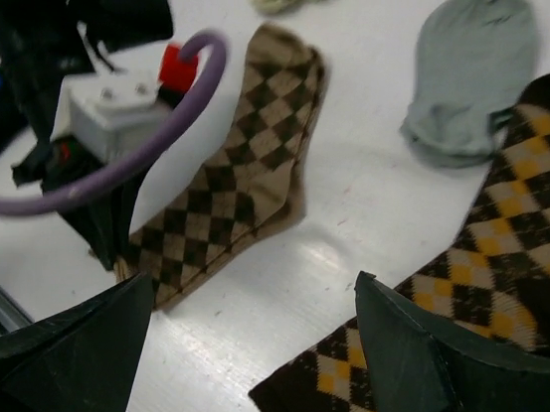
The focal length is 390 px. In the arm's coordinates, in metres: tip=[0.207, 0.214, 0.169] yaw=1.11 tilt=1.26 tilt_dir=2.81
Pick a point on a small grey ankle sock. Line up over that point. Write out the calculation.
Small grey ankle sock: pixel (477, 47)
Going straight down, the gripper lands at: (335, 331)
Offset right in the picture ~ 0.128 m
Offset up in the picture ~ 0.217 m
Picture right, in the arm's axes = (cos(yaw), sin(yaw)) = (cos(1.11), sin(1.11)) = (0.445, 0.896)
Picture up, in the arm's axes = (-sin(yaw), cos(yaw)) = (-0.896, 0.445)
Move = offset right * picture right + offset up * picture up = 0.128 * (0.445, 0.896) + 0.217 * (-0.896, 0.445) = (-0.137, 0.211) m
Goal = tip + move = (0.207, 0.214) + (-0.137, 0.211) = (0.070, 0.425) m
Distance to move = sqrt((-0.137)**2 + 0.211**2) = 0.252 m
Lined up to begin with (within 0.02 m)? 0.252 >= 0.02, so no
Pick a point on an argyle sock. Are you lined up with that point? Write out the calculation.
Argyle sock: pixel (243, 198)
Going straight down, the gripper lands at: (335, 331)
Offset right in the picture ~ -0.074 m
Offset up in the picture ~ 0.116 m
Picture right, in the arm's axes = (cos(yaw), sin(yaw)) = (cos(1.11), sin(1.11)) = (0.445, 0.896)
Picture up, in the arm's axes = (-sin(yaw), cos(yaw)) = (-0.896, 0.445)
Move = offset right * picture right + offset up * picture up = -0.074 * (0.445, 0.896) + 0.116 * (-0.896, 0.445) = (-0.137, -0.015) m
Goal = tip + move = (0.207, 0.214) + (-0.137, -0.015) = (0.070, 0.199) m
Distance to move = sqrt((-0.137)**2 + (-0.015)**2) = 0.138 m
Lined up (within 0.02 m)? 0.138 >= 0.02, so no
